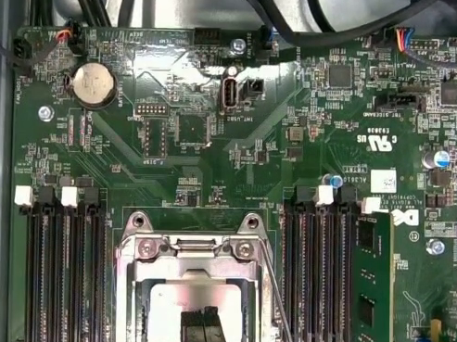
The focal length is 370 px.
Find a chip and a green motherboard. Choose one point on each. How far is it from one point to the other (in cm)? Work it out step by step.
Chip: at (339, 72), depth ~ 18.5 cm
Green motherboard: at (213, 126), depth ~ 18.3 cm
Gap across the image ~ 7.0 cm
Depth gap = 18.5 - 18.3 = 0.2 cm
Distance = sqrt(gap across the image**2 + depth gap**2) = sqrt(7.0**2 + 0.2**2) = 7.0 cm
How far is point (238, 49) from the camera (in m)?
0.184
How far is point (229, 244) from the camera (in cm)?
17.7
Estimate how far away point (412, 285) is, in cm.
18.3
